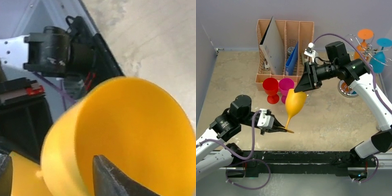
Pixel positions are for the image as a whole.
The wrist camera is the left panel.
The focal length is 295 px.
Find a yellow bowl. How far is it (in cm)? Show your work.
Position in the image: (128, 136)
Opposite edges: (41, 156), (195, 136)
Apparent size = sqrt((195 - 41)^2 + (156 - 136)^2) = 155 px
True size ≈ 9.9 cm
Distance = focal length * true size / apparent size = 295 * 9.9 / 155 = 18.8 cm
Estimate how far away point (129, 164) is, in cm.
18.9
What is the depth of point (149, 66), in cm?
50.0
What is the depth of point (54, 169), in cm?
18.8
